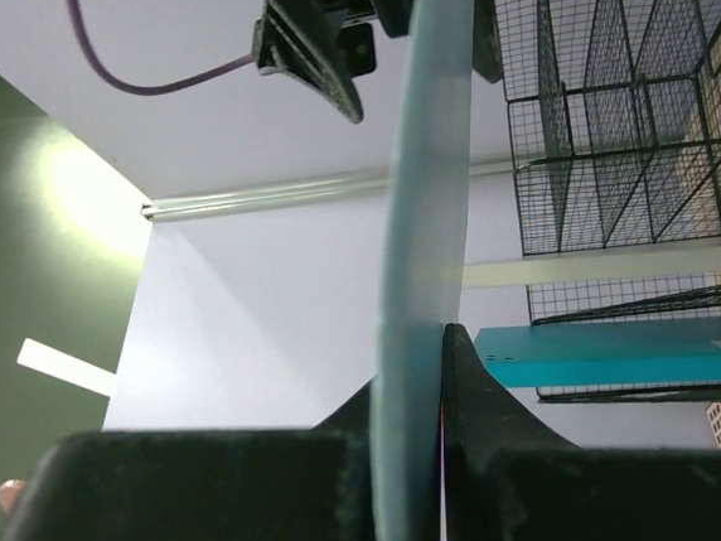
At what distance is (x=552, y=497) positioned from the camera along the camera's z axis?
30 mm

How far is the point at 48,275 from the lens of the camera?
1555 mm

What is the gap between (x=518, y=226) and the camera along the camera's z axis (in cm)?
84.0

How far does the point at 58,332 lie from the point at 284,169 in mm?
869

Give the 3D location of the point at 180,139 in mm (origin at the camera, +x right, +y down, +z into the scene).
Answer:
(-280, -208, 908)

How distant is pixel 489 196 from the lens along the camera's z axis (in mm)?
885

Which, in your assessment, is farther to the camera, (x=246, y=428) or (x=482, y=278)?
(x=246, y=428)

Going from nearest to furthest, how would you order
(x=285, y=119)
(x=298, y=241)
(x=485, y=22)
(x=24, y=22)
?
(x=485, y=22), (x=24, y=22), (x=285, y=119), (x=298, y=241)

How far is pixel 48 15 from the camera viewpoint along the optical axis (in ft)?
2.331

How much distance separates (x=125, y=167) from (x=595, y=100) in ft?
2.551

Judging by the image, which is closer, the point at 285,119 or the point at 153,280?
the point at 285,119

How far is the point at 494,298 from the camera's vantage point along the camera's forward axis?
801 mm

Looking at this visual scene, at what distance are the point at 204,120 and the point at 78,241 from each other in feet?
2.879

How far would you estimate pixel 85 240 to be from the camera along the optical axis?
156.3 centimetres

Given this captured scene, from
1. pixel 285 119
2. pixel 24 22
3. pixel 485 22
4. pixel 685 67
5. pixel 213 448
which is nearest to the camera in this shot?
pixel 213 448

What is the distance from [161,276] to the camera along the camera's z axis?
3.340 ft

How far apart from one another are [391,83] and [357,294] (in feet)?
1.077

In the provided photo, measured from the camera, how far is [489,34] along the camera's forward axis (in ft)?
1.044

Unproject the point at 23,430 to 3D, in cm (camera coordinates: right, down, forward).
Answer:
(-79.5, 38.2, 141.9)

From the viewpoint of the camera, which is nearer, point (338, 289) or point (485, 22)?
point (485, 22)

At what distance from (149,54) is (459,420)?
79.5 cm

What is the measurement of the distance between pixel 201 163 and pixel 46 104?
22.5cm

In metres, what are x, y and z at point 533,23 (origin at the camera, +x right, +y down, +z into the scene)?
(0.218, -0.312, 0.659)
